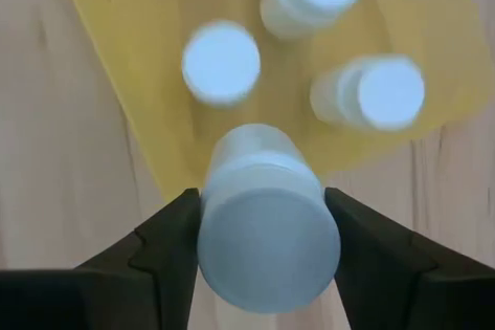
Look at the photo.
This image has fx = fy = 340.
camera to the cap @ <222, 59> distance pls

6.2 in

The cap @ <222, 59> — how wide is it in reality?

1.4 in

